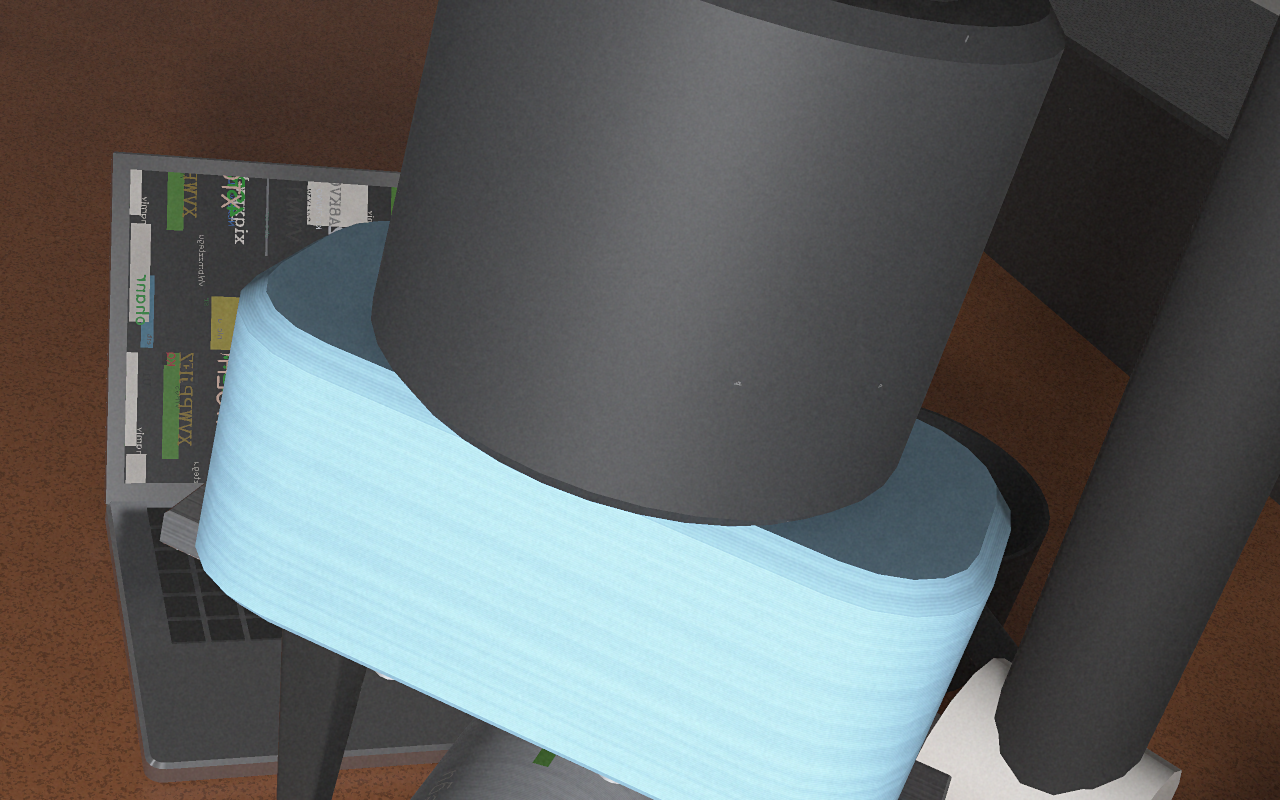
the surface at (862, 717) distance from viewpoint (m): 0.210
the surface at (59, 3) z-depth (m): 1.535
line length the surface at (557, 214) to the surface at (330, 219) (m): 0.792
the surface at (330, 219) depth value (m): 0.954
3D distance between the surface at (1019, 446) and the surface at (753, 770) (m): 1.053
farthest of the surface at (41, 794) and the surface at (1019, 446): surface at (1019, 446)
